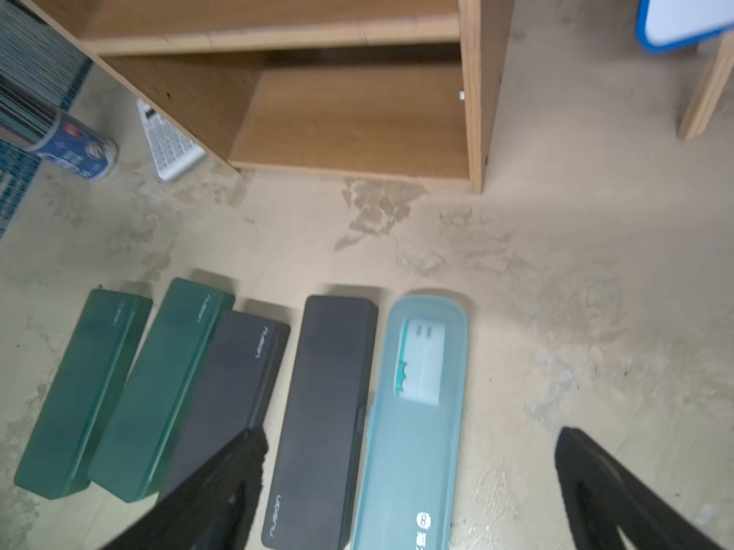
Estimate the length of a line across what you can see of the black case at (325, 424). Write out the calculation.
Real span: about 7.3 cm
Edges: (283, 418), (362, 430)
Span in the image = sqrt((362 - 283)^2 + (430 - 418)^2) = 80 px
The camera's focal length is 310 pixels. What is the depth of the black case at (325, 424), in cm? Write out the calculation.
Depth = focal length * real span / span in the image = 310 * 7.3 / 80 = 28.3 cm
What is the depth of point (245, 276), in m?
0.361
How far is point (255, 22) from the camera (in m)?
0.204
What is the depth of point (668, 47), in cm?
23.0
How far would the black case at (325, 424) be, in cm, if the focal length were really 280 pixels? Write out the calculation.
Depth = focal length * real span / span in the image = 280 * 7.3 / 80 = 25.6 cm
